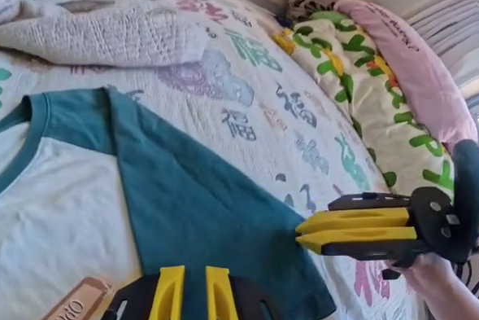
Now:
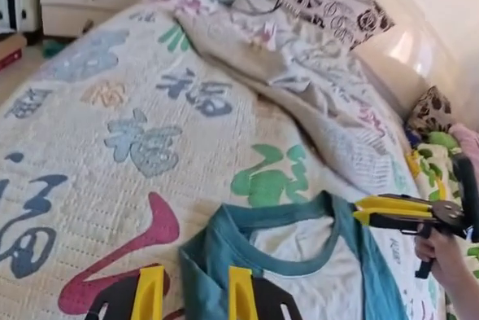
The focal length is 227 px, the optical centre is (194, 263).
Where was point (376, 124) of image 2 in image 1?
[212, 11]
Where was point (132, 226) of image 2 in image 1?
out of view
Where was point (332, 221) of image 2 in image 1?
[27, 126]
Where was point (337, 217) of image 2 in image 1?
[39, 117]
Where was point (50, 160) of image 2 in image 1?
out of view
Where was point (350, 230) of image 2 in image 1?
[84, 121]
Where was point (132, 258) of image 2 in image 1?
out of view
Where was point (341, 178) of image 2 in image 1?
[84, 68]
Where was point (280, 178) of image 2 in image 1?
out of view
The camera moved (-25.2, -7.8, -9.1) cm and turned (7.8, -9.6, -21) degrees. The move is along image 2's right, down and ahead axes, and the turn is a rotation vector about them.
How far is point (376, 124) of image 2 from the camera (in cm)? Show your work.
Match in image 1: (212, 11)
Lens distortion: too large to triangulate
Depth by eye: about 49.3 cm
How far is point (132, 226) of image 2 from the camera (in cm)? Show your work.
Match in image 1: out of view, so can't triangulate
Depth by eye: about 18.3 cm
